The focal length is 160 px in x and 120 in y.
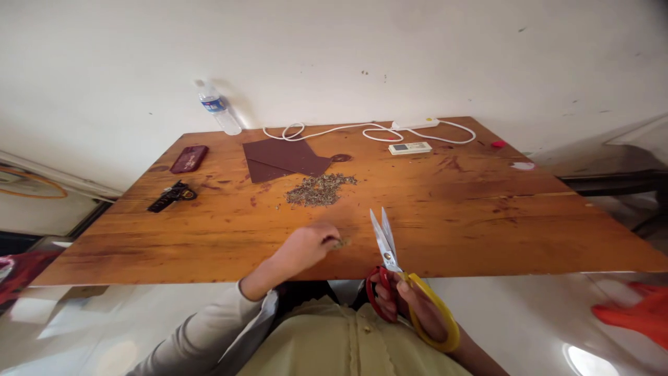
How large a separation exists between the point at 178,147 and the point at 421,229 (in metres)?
0.857

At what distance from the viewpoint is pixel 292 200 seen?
0.422m

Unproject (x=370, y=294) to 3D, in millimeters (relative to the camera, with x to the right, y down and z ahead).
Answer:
(75, 246, 287)

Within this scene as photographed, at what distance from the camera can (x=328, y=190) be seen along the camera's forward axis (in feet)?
1.428

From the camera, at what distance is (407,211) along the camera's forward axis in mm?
382

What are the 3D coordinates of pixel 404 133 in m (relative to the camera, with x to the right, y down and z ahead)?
(0.280, -0.266, 0.591)

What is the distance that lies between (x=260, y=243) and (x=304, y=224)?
105mm

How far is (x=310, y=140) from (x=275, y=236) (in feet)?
1.418

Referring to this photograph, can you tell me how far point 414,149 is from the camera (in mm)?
507

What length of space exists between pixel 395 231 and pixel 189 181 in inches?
23.71

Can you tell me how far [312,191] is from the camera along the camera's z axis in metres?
0.434

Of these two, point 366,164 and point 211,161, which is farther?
point 211,161

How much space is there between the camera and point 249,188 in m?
0.461

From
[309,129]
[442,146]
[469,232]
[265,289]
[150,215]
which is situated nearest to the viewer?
[265,289]

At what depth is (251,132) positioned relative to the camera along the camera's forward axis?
65.9 centimetres

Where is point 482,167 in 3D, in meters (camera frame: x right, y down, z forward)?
(0.439, -0.080, 0.463)

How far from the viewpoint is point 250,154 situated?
0.547 metres

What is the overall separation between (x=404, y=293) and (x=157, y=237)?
1.694 ft

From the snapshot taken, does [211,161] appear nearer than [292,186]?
No

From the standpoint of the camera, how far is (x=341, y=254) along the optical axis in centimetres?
32.9

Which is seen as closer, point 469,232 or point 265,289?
point 265,289

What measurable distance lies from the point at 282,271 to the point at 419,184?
406 millimetres

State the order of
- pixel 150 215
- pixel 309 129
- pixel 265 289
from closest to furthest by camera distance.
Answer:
pixel 265 289
pixel 150 215
pixel 309 129
